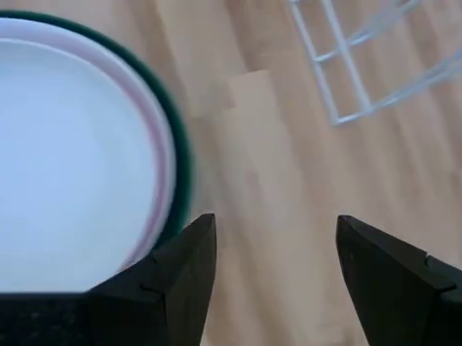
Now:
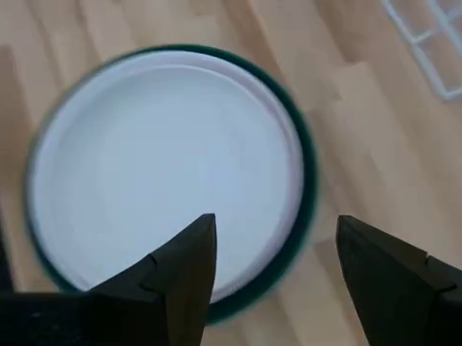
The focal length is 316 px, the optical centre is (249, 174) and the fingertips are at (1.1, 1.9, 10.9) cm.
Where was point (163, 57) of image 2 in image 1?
[14, 28]
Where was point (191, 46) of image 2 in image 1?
[55, 19]
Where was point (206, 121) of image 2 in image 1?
[63, 113]
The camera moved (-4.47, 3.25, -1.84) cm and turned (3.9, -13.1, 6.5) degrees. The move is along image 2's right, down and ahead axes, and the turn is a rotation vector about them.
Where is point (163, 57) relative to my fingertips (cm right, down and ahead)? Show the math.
In image 1: (14, 28)
Lens distortion: small
Corrected for the turn = (14, 28) rotated by (-3.9, 13.1, -6.5) degrees = (104, 89)
Parallax in x = 104 - 163 = -59 px
Pixels from centre = 104 - 249 = -145 px
Depth = (focal length * move right - pixels from centre * move ahead) / parallax = (316 * (-4.47) - (-145) * (-1.84)) / (-59) = (-1412.52 - 266.8) / (-59) = -1679.32 / (-59) = 28.5 cm
Right of the camera: about -7.9 cm
Down from the camera: about -10.6 cm
From the fingertips = (right, down, depth) - fingertips = (-7.9, -10.6, 28.5) - (1.1, 1.9, 10.9) = (-9.0, -12.5, 17.6) cm
Between the fingers? no
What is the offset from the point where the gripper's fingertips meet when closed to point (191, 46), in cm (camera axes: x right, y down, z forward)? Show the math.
In image 1: (55, 19)
Lens distortion: small
Corrected for the turn = (55, 19) rotated by (-3.9, 13.1, -6.5) degrees = (135, 75)
Parallax in x = 135 - 191 = -56 px
Pixels from centre = 135 - 249 = -114 px
Depth = (focal length * move right - pixels from centre * move ahead) / parallax = (316 * (-4.47) - (-114) * (-1.84)) / (-56) = (-1412.52 - 209.76) / (-56) = -1622.28 / (-56) = 29.0 cm
Right of the camera = (x - centre x) * depth / focal length = (191 - 249) * 29.0 / 316 = -5.3 cm
Down from the camera = (y - centre y) * depth / focal length = (46 - 174) * 29.0 / 316 = -11.7 cm
From the fingertips = (right, down, depth) - fingertips = (-5.3, -11.7, 29.0) - (1.1, 1.9, 10.9) = (-6.4, -13.6, 18.1) cm
Between the fingers? no
